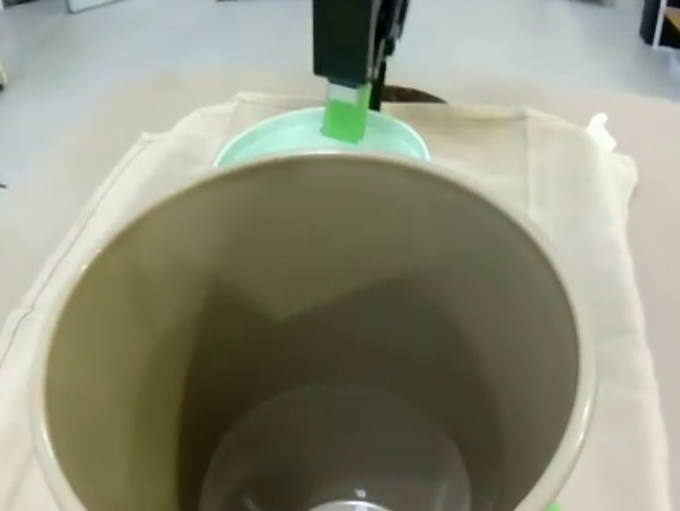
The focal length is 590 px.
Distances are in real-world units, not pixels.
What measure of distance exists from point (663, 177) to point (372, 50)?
0.809ft

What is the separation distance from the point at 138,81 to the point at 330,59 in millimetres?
351

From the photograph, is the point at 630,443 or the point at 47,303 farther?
the point at 47,303

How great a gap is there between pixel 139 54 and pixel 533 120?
2.859 meters

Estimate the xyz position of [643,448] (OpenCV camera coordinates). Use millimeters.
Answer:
(136, 83, 227)

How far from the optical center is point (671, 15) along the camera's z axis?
2.364 m

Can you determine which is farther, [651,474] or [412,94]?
[412,94]

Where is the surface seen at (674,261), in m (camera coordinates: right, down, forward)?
(0.203, -0.001, 0.317)

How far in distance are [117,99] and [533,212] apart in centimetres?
39.4

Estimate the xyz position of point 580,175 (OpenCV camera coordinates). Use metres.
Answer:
(0.157, -0.055, 0.362)

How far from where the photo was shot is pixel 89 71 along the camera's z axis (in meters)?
2.742

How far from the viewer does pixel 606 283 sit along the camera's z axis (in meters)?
0.296

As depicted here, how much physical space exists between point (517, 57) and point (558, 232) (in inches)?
94.69

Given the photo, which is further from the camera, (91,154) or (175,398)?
(91,154)

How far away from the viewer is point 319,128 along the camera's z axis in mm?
338

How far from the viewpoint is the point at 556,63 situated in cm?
242.1

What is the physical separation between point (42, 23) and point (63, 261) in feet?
13.362

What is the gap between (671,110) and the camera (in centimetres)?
45.0

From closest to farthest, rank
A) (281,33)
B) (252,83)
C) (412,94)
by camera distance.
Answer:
(412,94), (252,83), (281,33)

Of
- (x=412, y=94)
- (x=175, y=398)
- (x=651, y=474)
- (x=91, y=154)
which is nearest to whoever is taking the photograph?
(x=175, y=398)

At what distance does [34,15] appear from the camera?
3.765 meters

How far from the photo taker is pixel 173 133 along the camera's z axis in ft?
1.358

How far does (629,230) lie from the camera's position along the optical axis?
13.33 inches
